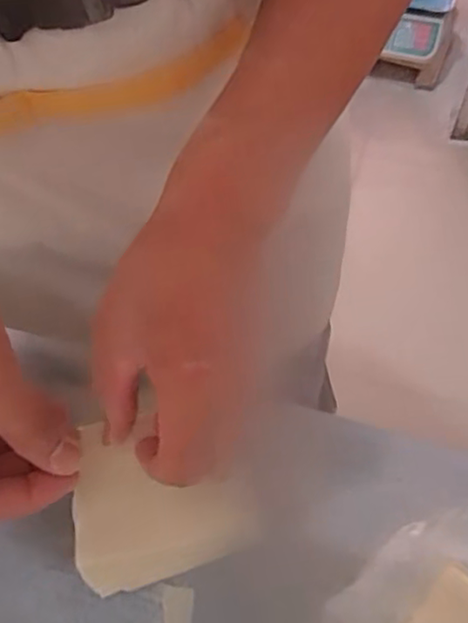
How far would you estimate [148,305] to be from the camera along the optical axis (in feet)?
0.97

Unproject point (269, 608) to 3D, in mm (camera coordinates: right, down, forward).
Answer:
(19, 154, 336)

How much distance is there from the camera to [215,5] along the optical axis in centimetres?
33.5

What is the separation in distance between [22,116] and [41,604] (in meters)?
0.27

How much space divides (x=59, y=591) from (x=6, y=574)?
0.03 meters

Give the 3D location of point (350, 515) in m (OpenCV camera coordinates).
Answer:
(0.066, 0.113, 0.353)

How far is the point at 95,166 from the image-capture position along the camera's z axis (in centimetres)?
40.5

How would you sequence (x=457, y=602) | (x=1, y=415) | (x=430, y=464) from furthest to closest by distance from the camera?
(x=430, y=464) > (x=457, y=602) > (x=1, y=415)

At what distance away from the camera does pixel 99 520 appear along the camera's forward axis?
1.125 feet

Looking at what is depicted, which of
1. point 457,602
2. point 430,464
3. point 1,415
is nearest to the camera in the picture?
point 1,415

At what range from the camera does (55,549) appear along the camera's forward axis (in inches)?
14.50

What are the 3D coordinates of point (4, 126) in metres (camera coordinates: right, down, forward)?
(-0.130, -0.106, 0.351)

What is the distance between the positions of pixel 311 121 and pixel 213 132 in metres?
0.05

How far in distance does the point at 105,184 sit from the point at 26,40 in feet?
0.41

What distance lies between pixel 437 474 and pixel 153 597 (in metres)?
0.17

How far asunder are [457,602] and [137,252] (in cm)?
24.3

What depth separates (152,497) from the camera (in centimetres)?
35.2

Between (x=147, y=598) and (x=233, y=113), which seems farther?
(x=147, y=598)

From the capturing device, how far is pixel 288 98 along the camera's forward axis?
0.29m

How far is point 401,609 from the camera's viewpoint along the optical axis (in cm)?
32.7

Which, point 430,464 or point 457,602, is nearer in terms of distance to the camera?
point 457,602

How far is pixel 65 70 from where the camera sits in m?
0.33

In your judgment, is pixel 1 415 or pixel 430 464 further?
pixel 430 464
